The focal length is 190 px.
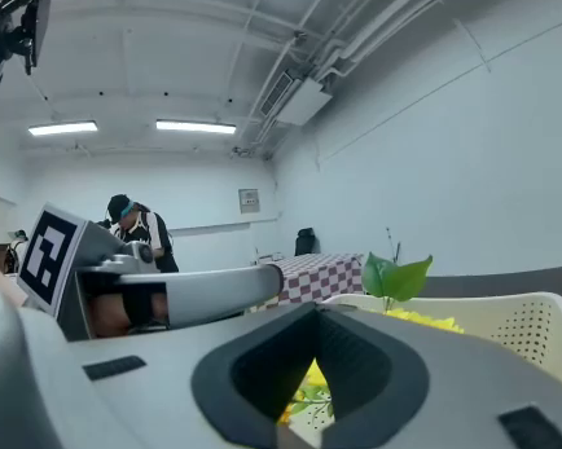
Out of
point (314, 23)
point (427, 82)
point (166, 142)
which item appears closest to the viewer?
point (427, 82)

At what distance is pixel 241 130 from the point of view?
320.0 cm

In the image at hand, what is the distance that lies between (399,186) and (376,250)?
0.828 meters

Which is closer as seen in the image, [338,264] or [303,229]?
[338,264]

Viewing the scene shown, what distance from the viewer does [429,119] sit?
1344 millimetres

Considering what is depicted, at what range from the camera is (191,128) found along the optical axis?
265.2 centimetres

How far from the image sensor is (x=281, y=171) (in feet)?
13.895

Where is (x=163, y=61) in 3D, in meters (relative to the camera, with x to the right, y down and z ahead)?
(-1.655, -2.075, 1.947)

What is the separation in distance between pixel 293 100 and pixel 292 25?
0.946 m

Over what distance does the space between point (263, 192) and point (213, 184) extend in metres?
1.132

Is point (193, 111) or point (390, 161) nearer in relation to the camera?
point (390, 161)

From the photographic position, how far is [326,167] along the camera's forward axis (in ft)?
9.327

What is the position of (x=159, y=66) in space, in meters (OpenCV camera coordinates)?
(-1.739, -2.049, 2.008)

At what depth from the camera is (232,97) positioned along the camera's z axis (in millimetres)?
2870

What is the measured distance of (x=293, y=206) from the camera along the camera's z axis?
3905mm

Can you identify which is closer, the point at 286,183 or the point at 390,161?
the point at 390,161

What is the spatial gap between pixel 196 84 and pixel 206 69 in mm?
341

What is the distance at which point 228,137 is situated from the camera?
3.782 meters

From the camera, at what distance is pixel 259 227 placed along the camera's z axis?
4440 mm

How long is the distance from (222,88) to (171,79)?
30.35 inches

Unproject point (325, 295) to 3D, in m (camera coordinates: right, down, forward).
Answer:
(0.327, 0.548, 1.427)

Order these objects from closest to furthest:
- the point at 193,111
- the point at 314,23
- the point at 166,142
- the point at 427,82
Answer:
1. the point at 427,82
2. the point at 314,23
3. the point at 193,111
4. the point at 166,142

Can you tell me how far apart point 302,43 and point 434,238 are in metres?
2.283
